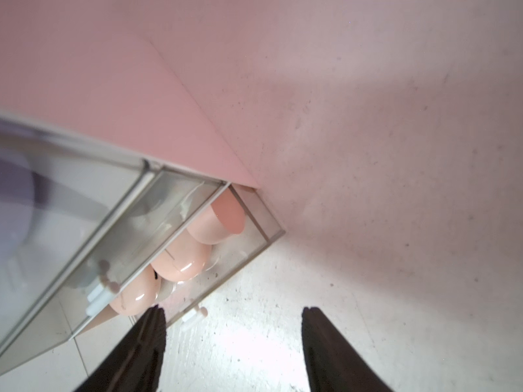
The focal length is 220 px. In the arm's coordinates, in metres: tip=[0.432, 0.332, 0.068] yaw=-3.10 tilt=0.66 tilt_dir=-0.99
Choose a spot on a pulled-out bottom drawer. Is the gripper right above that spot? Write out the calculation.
Pulled-out bottom drawer: at (241, 265)
Going straight down, the gripper lands at: (271, 285)
Offset right in the image ≈ -0.021 m
Offset up in the image ≈ 0.011 m
Image right, in the arm's axes = (cos(yaw), sin(yaw)) = (cos(-3.10), sin(-3.10)) = (-0.999, -0.042)
Image up, in the arm's axes = (-sin(yaw), cos(yaw)) = (0.042, -0.999)
Move = offset right × image right + offset up × image up = -0.021 × (-0.999, -0.042) + 0.011 × (0.042, -0.999) = (0.021, -0.010) m
Goal = tip + move = (0.432, 0.332) + (0.021, -0.010) = (0.453, 0.322) m
Length of the move = √(0.021² + (-0.010)²) = 0.023 m
Lined up (within 0.02 m)? 0.023 ≥ 0.02, so no
